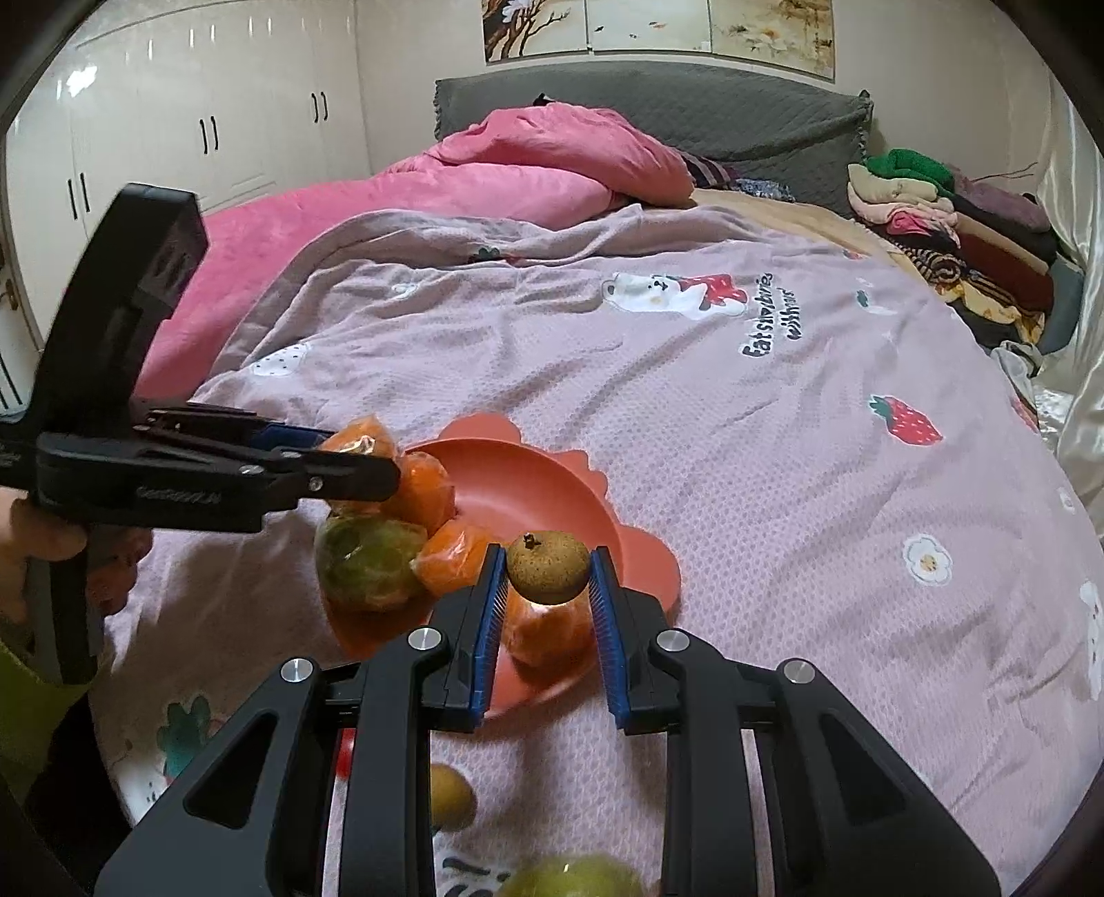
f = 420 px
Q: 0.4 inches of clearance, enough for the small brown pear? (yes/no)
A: No.
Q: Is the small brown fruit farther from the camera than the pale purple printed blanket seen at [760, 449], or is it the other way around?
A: The pale purple printed blanket.
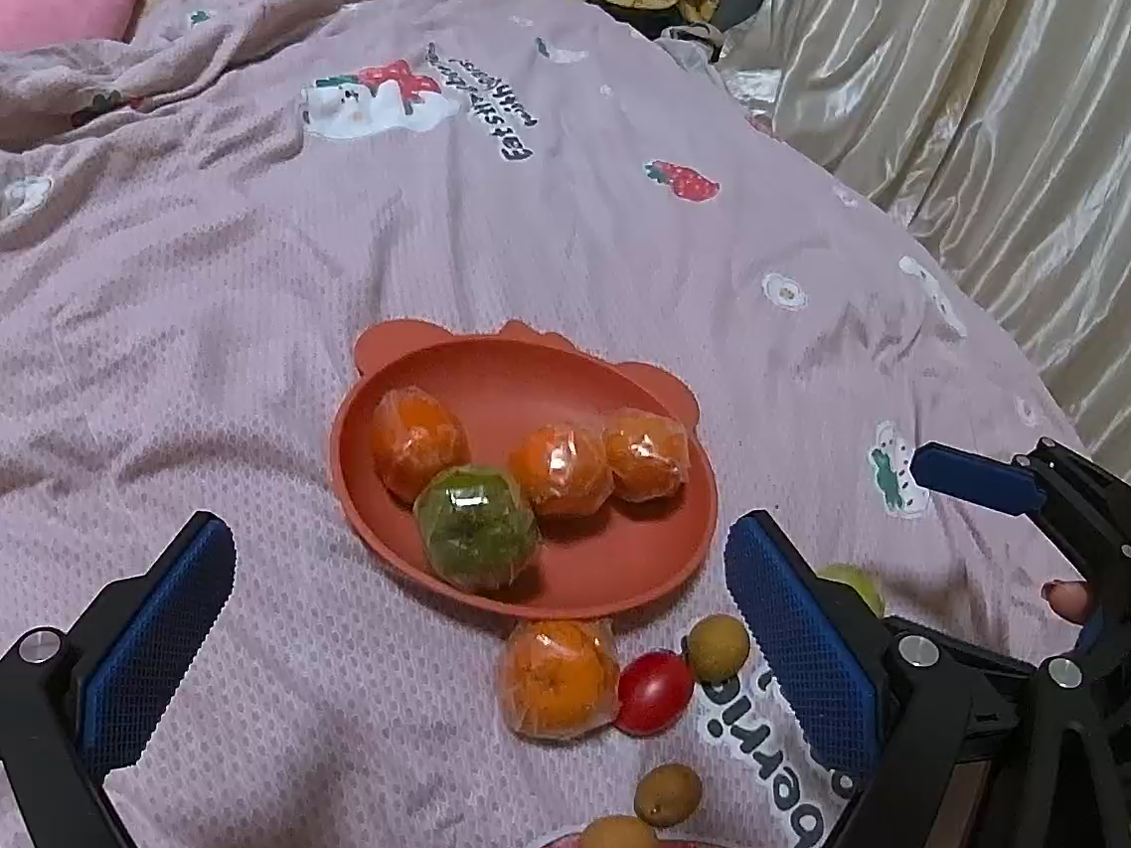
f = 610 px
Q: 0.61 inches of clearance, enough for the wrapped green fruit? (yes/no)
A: No.
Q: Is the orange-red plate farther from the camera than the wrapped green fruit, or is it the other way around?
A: The orange-red plate.
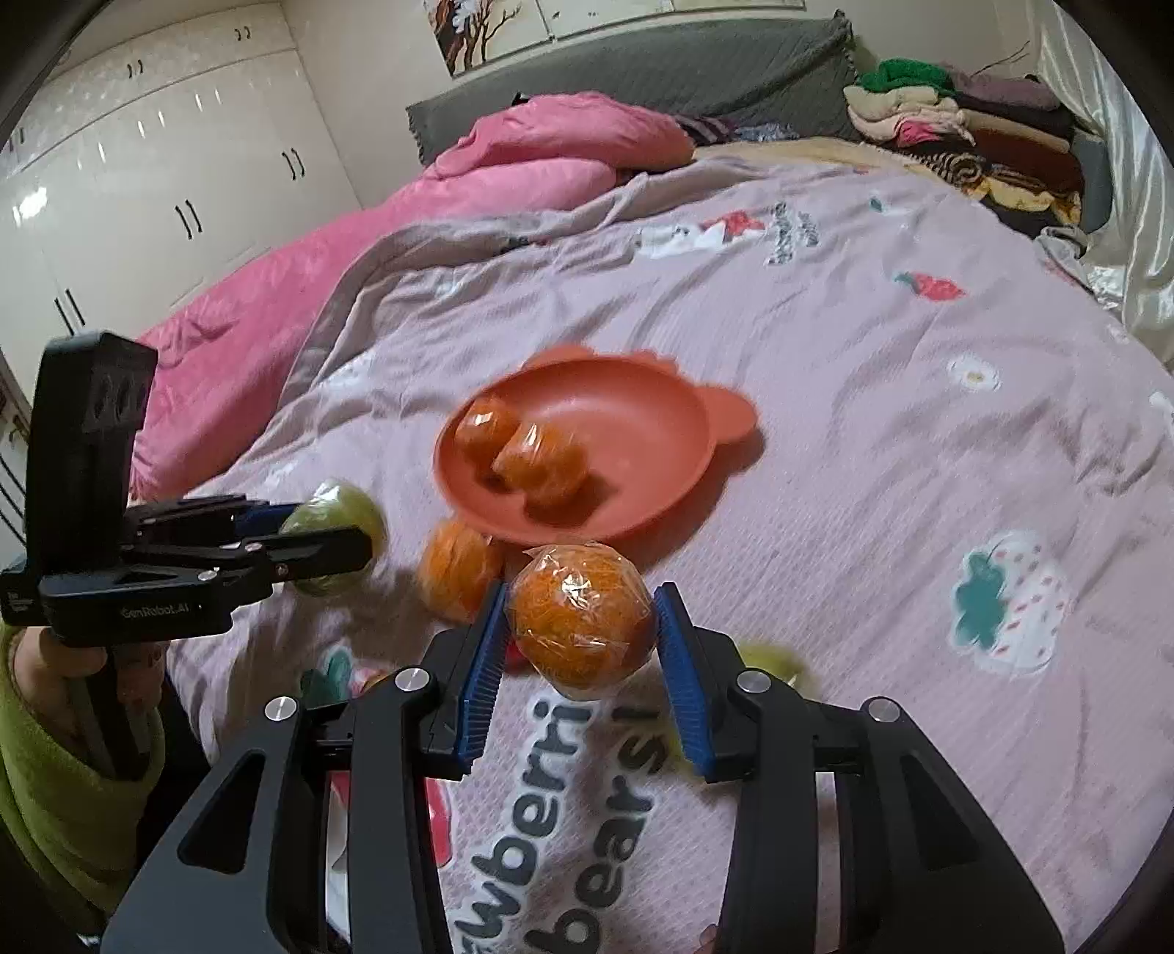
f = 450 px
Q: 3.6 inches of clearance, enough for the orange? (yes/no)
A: Yes.
